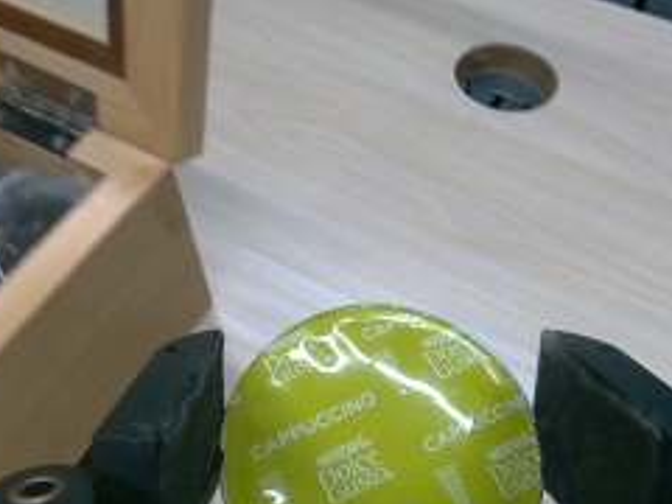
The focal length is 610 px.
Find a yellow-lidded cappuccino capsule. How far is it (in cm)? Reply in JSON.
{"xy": [382, 466], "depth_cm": 8.4}
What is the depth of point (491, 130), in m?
0.278
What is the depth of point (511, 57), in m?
0.309
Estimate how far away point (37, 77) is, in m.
0.175
